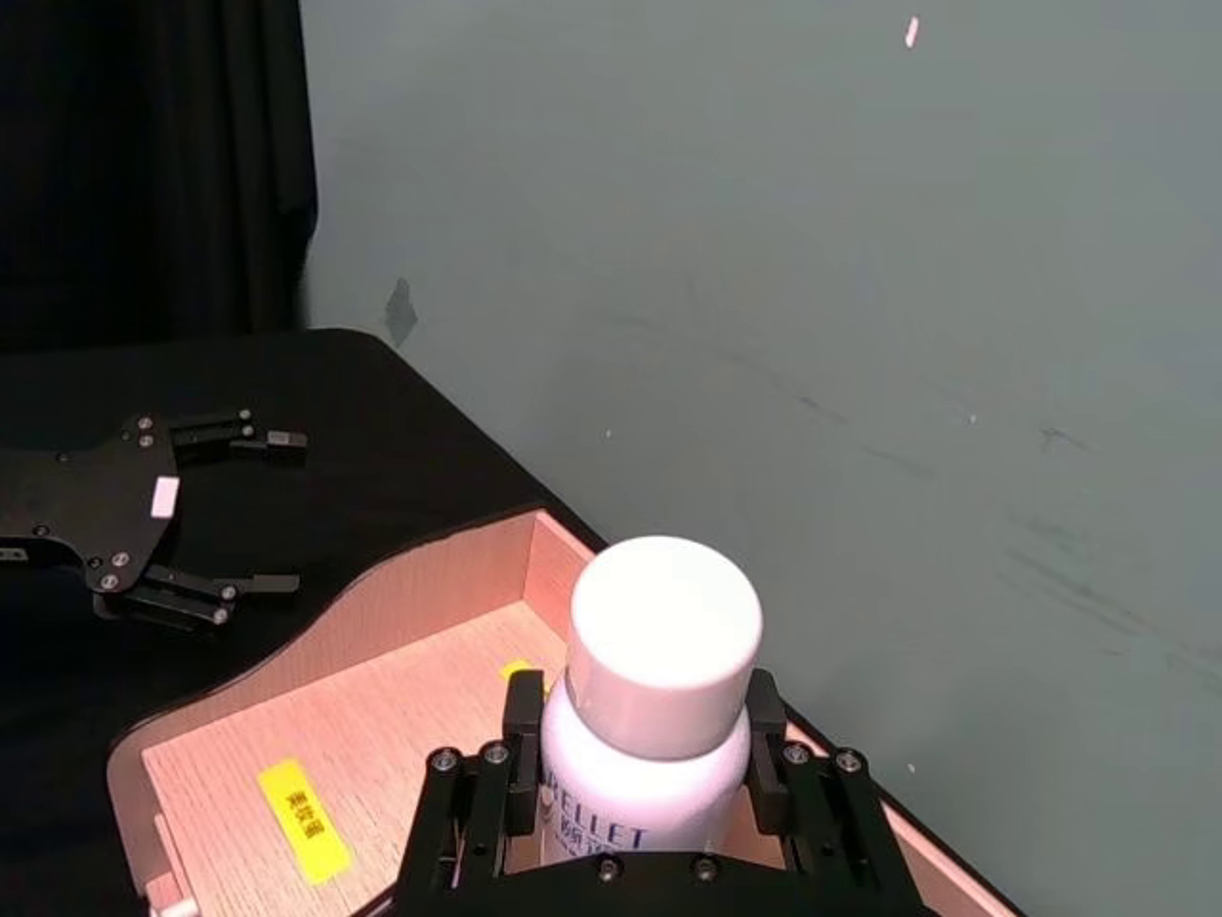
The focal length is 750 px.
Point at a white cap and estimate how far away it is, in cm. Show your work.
Position in the image: (669, 621)
Edge pixels: (655, 758), (673, 537)
Span in pixels = √((673 − 655)² + (758 − 537)²) = 222 px
True span ≈ 4.0 cm
Distance from the camera = focal length × true span ÷ span in pixels = 750 × 4.0 ÷ 222 = 13.5 cm
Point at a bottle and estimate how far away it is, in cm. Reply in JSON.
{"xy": [646, 730], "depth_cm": 12.8}
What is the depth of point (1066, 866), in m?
0.362
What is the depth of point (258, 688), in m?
0.295
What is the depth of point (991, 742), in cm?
37.9
